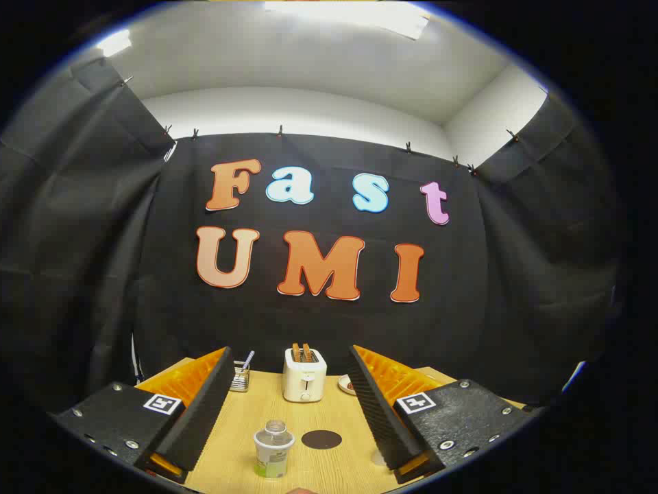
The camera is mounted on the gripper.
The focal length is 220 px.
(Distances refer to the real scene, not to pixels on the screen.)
From the spot at [427, 175] to the spot at [279, 295] it is 45 in.
The depth of the spot at [251, 100] is 63 in.
Comparing the spot at [399, 238] and the spot at [287, 299], the more distant object is the spot at [399, 238].
From the viewpoint of this photo, the spot at [404, 194] is 44 in away.
The distance from the camera to the spot at [270, 94] comes out to 66 in.
The spot at [287, 299] and the spot at [251, 100] sit about 80 in from each other.
The vector from the spot at [270, 94] to the spot at [404, 194] has a length of 70 in.
Of the two, the spot at [279, 295] and the spot at [427, 175], the one nearest the camera is the spot at [279, 295].
